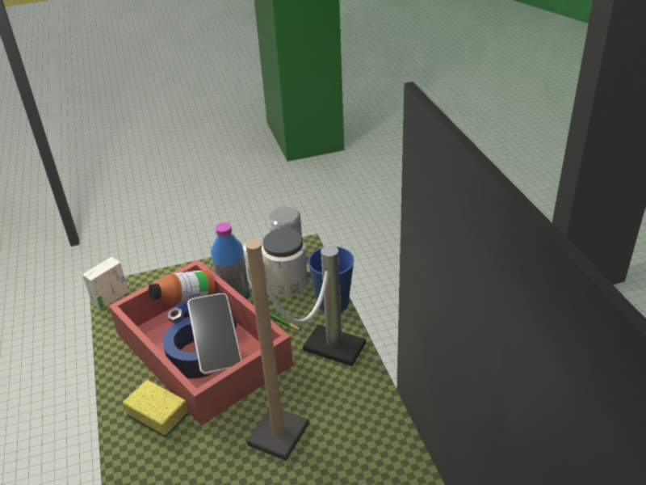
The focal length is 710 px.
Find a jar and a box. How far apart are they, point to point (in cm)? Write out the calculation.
Jar: pixel (285, 262), depth ~ 138.3 cm
Box: pixel (105, 283), depth ~ 142.4 cm
Gap across the image ~ 36.7 cm
Depth gap = 142.4 - 138.3 = 4.1 cm
Distance = sqrt(gap across the image**2 + depth gap**2) = sqrt(36.7**2 + 4.1**2) = 36.9 cm
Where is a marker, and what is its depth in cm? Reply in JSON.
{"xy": [283, 321], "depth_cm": 137.5}
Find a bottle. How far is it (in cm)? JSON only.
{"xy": [230, 259], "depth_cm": 136.2}
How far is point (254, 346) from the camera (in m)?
1.335
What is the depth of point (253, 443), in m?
1.147
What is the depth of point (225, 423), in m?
1.199
